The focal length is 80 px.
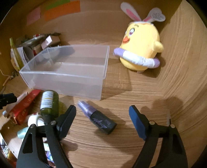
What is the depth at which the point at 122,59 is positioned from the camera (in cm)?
23.6

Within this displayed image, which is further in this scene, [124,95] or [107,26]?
[107,26]

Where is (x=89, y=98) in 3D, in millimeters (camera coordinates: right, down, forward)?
(-29, 29, 182)

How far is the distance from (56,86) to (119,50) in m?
0.19

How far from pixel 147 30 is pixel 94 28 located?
0.22 metres

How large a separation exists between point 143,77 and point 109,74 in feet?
0.38

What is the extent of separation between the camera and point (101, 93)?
0.535ft

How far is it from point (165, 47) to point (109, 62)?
220 mm

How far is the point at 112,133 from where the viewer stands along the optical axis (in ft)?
0.43

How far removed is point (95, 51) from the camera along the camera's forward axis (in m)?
0.25

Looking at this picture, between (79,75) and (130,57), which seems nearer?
(79,75)

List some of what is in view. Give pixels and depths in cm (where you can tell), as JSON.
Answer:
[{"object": "purple spray bottle", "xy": [98, 117], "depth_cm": 12.7}, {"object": "clear bin", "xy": [67, 72]}, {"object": "yellow plush chick", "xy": [141, 50], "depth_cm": 18.1}, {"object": "dark green bottle", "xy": [49, 103], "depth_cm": 12.6}, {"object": "wooden bench", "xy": [129, 142], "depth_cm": 11.6}, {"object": "white tape roll", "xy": [35, 119]}]

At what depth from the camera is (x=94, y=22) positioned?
0.26 m

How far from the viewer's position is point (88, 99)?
18.3 cm

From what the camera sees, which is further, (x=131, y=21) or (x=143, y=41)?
(x=131, y=21)

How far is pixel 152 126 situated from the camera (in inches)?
2.35

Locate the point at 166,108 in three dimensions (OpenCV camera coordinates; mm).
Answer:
(175, 62, 160)

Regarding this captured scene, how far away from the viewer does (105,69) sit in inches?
5.52
